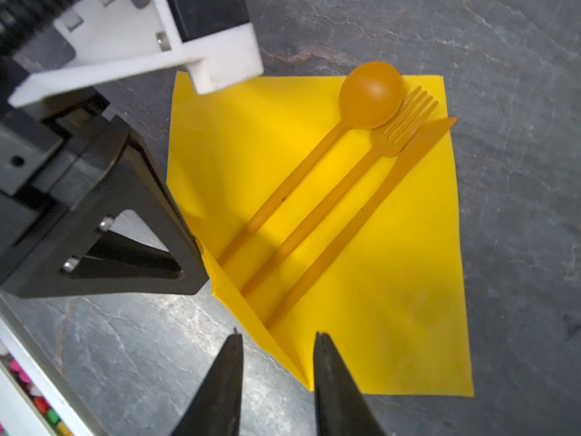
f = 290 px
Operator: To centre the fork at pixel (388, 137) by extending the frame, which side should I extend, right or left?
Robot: right
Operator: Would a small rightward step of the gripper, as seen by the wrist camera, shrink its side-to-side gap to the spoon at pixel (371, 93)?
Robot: yes
